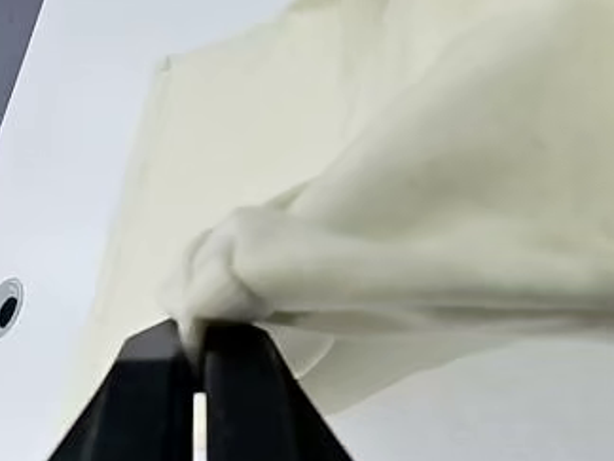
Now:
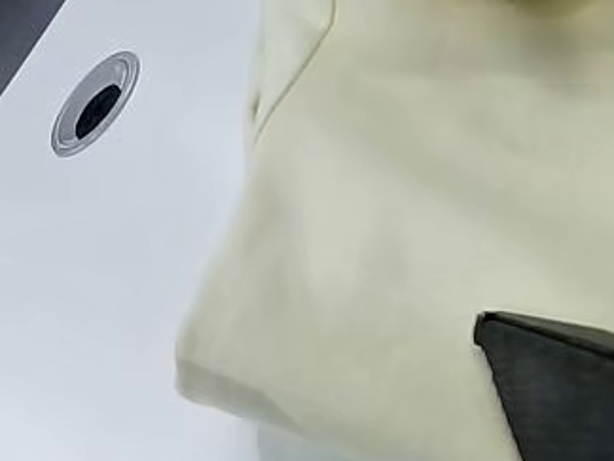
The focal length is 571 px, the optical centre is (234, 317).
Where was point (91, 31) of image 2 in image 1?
out of view
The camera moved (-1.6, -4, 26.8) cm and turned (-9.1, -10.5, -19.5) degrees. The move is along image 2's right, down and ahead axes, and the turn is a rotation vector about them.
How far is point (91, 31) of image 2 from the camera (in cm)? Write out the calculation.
In image 1: out of view, so can't triangulate
Estimated depth ≈ 33.9 cm
